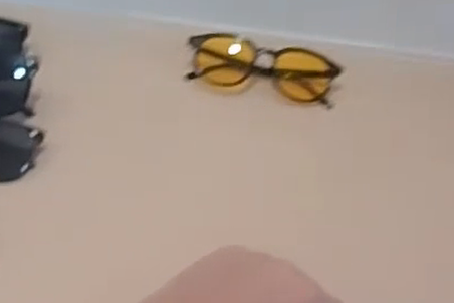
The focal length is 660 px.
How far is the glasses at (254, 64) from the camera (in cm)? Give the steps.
Endpoints: (188, 46), (341, 76)
Actual span ≈ 14.5 cm
Apparent span = sqrt((341 - 188)^2 + (76 - 46)^2) = 156 px
Depth = focal length * actual span / apparent span = 660 * 14.5 / 156 = 61.3 cm
